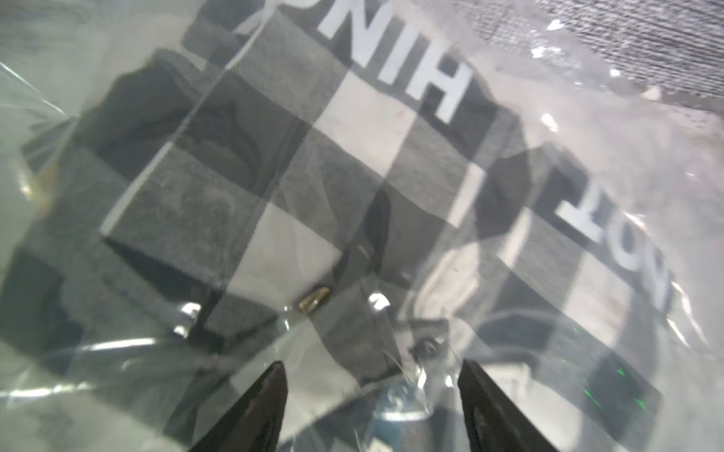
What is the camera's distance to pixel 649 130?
0.250m

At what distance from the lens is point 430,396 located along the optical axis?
169 millimetres

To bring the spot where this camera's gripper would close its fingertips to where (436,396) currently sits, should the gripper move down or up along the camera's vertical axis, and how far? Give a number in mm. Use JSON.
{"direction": "down", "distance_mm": 54}

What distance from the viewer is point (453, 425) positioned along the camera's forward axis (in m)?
0.169

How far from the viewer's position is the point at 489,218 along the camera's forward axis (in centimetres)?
16.9

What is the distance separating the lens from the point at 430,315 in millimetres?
169

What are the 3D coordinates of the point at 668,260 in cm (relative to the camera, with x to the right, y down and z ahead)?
(25.5, 2.4, 21.5)

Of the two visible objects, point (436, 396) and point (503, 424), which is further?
point (436, 396)

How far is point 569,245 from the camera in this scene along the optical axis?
0.186 m

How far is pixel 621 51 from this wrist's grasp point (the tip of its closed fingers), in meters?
0.385

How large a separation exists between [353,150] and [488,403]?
12.4 centimetres

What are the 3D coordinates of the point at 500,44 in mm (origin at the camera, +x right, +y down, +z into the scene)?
(113, -150, 218)

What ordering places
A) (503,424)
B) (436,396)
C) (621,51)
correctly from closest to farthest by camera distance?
(503,424) < (436,396) < (621,51)

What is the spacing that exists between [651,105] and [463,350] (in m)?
0.310

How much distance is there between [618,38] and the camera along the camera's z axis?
0.268 metres

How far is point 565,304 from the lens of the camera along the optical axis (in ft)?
0.594

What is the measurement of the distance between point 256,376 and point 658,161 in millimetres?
388

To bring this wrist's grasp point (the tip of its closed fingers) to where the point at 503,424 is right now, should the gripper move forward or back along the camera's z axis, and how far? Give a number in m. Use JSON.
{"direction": "back", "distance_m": 0.030}

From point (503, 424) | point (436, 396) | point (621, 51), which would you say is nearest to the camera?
point (503, 424)

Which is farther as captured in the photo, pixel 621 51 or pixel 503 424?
pixel 621 51

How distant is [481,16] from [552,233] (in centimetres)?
18.5

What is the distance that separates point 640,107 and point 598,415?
275mm

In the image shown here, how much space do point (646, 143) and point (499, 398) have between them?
0.314m

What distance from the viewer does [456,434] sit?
169 millimetres

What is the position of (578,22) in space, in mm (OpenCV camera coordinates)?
(215, -201, 260)
